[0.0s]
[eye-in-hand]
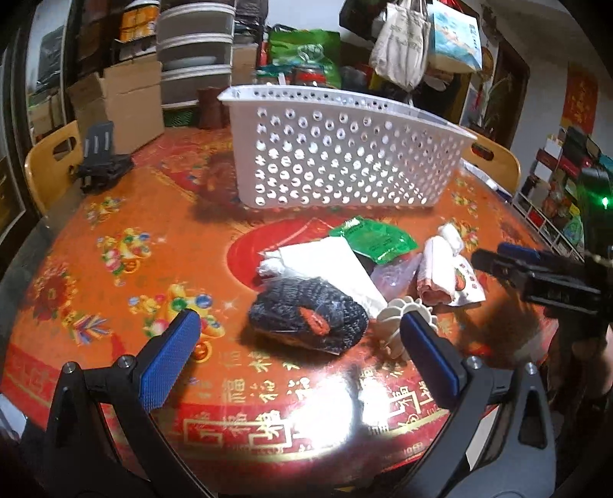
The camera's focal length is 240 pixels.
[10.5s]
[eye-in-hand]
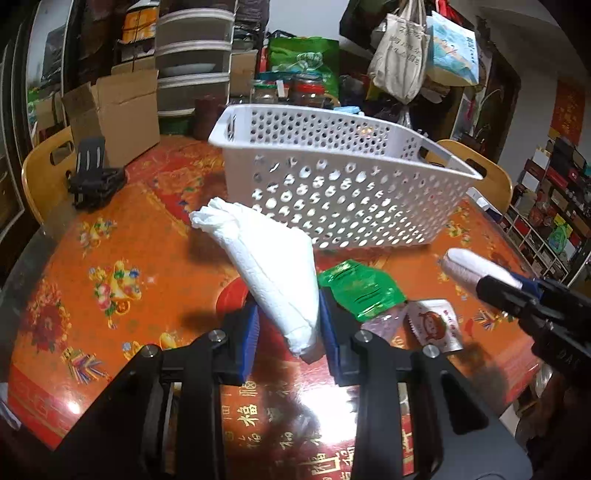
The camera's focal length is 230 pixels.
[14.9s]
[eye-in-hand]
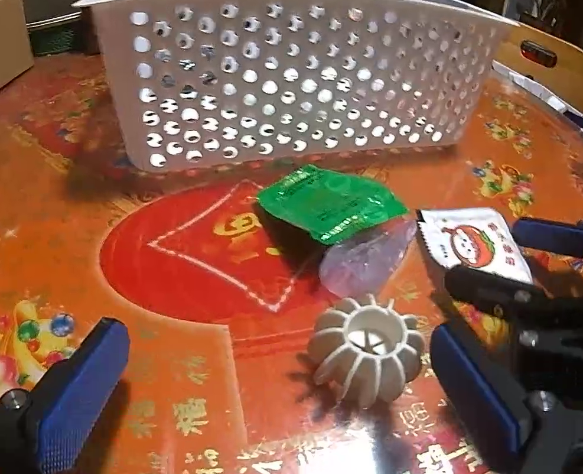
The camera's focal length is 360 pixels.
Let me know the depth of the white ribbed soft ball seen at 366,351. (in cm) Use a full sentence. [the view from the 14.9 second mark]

Relative to the camera, the white ribbed soft ball seen at 366,351 sits at a depth of 13 centimetres.

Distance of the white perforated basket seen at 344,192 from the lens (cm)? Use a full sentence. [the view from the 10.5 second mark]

Measured from the camera, the white perforated basket seen at 344,192 is 19 centimetres away.

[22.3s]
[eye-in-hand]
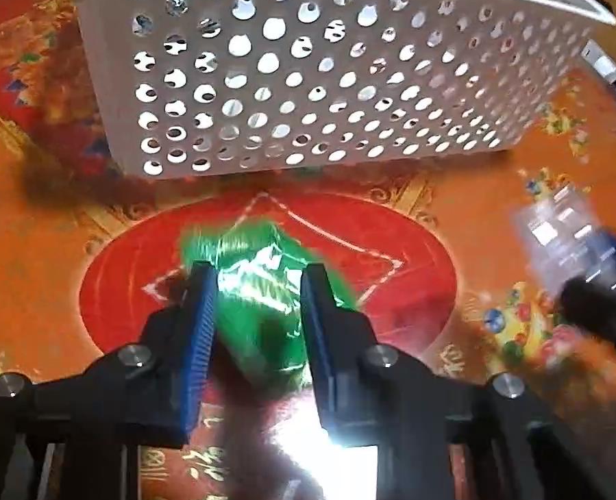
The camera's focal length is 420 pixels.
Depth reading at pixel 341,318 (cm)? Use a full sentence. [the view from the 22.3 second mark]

The distance between the lens and pixel 341,318 is 10 centimetres.

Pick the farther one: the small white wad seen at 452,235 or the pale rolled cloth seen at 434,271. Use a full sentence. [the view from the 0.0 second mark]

Between the small white wad seen at 452,235 and the pale rolled cloth seen at 434,271, the greater distance from the camera belongs to the small white wad.

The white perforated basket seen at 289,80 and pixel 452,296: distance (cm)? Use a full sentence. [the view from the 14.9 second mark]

A string stretched from the white perforated basket seen at 289,80 to pixel 452,296 would measure 16 centimetres.

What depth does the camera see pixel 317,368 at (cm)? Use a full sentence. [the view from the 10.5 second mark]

The photo places pixel 317,368 at a depth of 16 centimetres.

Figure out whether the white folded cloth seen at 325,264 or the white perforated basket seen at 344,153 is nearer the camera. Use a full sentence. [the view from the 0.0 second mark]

Of the white perforated basket seen at 344,153 and the white folded cloth seen at 325,264, nearest the camera position is the white folded cloth.

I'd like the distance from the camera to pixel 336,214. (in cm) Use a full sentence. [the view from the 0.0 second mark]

Pixel 336,214 is at a depth of 28 centimetres.

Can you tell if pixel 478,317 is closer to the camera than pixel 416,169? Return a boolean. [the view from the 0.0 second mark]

True

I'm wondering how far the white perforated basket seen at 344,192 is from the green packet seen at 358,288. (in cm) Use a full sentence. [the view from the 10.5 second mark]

The estimated distance from the white perforated basket seen at 344,192 to the green packet seen at 358,288 is 9 centimetres.

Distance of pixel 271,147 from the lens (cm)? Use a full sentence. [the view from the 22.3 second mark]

The camera sees pixel 271,147 at a depth of 21 centimetres.

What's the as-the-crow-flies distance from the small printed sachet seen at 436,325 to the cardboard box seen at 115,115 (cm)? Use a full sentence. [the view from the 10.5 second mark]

As the crow flies, the small printed sachet seen at 436,325 to the cardboard box seen at 115,115 is 62 centimetres.

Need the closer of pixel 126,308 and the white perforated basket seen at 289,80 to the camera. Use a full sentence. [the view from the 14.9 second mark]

Out of pixel 126,308 and the white perforated basket seen at 289,80, closest to the camera is pixel 126,308.

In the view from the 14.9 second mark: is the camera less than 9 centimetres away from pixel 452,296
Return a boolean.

False

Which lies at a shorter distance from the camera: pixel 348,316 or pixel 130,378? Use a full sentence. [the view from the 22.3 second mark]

Comparing pixel 348,316 with pixel 130,378, the nearer to the camera is pixel 130,378.

